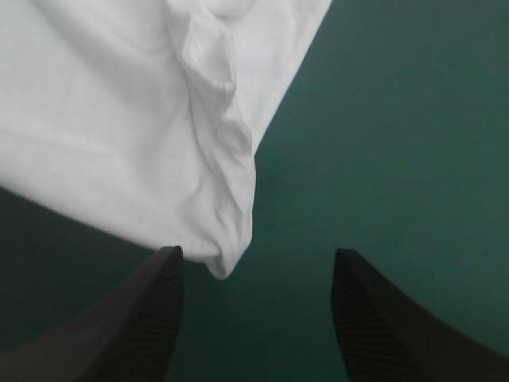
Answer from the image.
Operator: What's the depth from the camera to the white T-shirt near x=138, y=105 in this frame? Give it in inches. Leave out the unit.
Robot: 9.4
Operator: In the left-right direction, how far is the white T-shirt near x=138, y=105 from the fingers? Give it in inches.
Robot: 2.8 to the left
